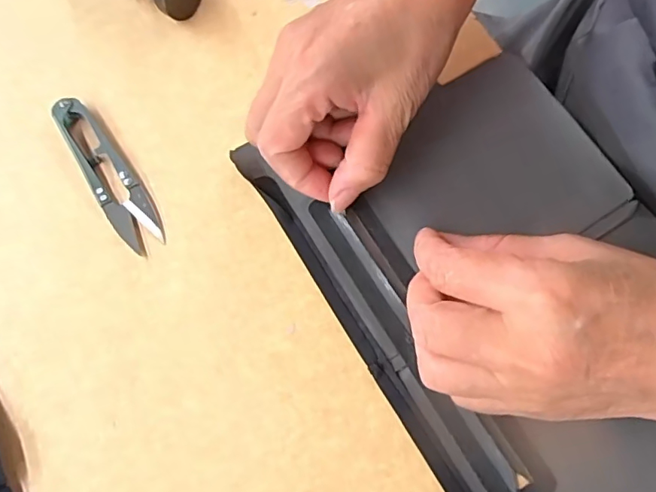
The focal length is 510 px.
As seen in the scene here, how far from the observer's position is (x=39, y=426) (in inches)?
9.71

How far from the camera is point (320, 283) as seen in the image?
259 millimetres

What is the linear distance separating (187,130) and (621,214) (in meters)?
0.240

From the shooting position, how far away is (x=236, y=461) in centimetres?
23.6

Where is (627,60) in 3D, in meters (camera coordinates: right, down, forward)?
(0.173, -0.107, 0.285)

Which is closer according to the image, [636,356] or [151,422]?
[636,356]

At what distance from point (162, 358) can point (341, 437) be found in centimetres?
9.5

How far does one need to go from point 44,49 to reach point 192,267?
0.575 feet

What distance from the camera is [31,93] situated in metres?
0.314

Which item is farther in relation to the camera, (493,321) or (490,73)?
(490,73)

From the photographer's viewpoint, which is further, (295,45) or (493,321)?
(295,45)

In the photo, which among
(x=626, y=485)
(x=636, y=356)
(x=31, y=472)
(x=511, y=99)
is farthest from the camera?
(x=511, y=99)

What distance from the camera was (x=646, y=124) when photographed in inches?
10.61

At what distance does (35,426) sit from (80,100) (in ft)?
0.589

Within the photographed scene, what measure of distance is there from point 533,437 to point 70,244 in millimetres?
251

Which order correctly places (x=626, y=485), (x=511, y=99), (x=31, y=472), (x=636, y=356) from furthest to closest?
(x=511, y=99) > (x=31, y=472) > (x=626, y=485) > (x=636, y=356)

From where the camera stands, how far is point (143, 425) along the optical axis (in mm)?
244

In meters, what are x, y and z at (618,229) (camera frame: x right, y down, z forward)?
(0.148, -0.009, 0.252)

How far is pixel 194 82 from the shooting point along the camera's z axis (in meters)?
0.306

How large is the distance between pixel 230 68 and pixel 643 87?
0.775ft

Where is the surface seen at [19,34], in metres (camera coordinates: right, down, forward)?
(-0.189, -0.131, 0.327)

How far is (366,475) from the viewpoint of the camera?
228 millimetres

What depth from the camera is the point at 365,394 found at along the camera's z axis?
0.241 meters
